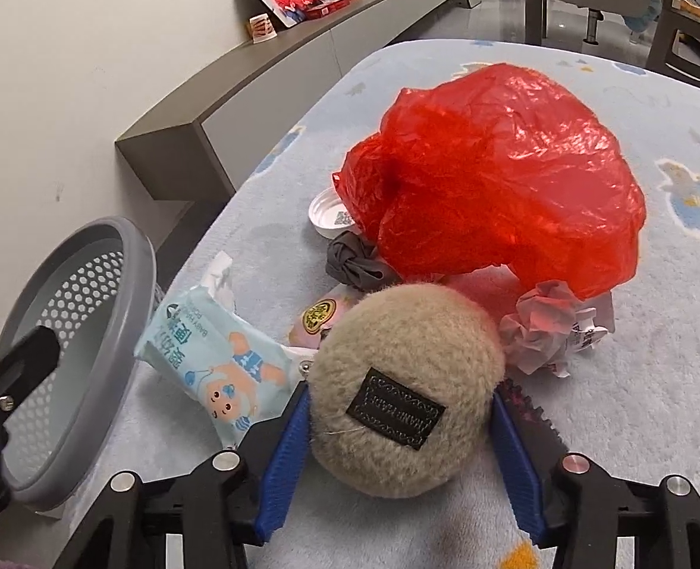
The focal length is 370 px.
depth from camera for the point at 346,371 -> 4.1 in
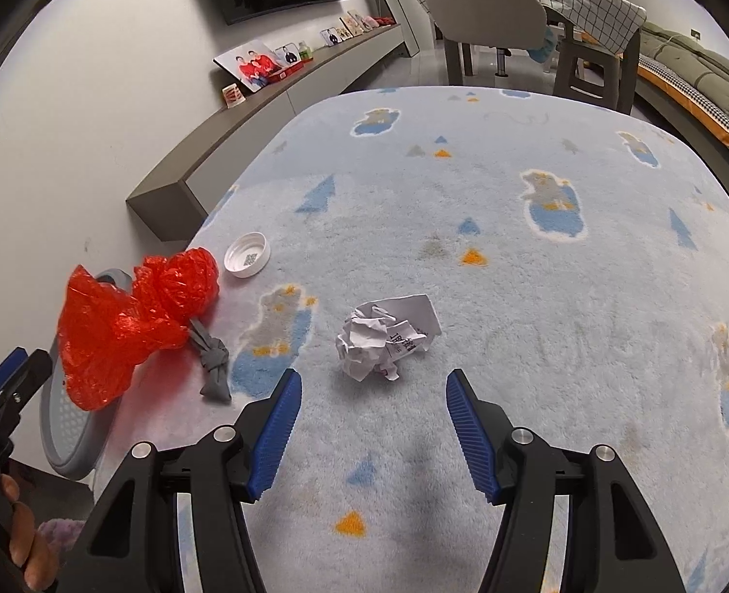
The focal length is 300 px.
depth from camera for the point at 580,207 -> 7.4 in
